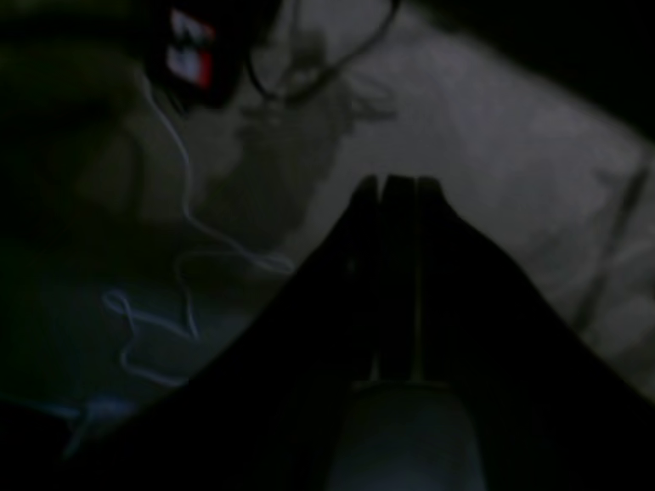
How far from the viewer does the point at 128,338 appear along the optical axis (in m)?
1.10

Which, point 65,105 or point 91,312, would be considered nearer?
point 65,105

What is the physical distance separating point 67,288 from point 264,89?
62.7 cm

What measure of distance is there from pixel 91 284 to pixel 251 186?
1.432 feet

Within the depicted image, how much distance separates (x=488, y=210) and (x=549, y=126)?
0.16 m

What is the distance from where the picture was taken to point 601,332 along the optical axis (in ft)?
2.88

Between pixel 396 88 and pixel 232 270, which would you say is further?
pixel 232 270

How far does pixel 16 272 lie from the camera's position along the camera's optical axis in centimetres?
101.7

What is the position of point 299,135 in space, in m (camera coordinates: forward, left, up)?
(0.711, 0.038, 0.163)

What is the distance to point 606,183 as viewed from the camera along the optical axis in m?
0.67

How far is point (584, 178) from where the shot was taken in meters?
0.67

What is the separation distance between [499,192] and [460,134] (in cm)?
12.2

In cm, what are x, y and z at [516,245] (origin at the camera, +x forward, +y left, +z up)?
(77.2, -33.1, 0.1)

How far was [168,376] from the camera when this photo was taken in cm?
117.8

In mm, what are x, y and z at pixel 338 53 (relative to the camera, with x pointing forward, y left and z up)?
(622, -17, 252)

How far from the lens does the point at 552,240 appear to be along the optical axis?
755mm

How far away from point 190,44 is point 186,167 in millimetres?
261

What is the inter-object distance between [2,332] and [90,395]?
25.1 centimetres

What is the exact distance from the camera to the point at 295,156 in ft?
2.41

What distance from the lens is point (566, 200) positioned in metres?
0.70
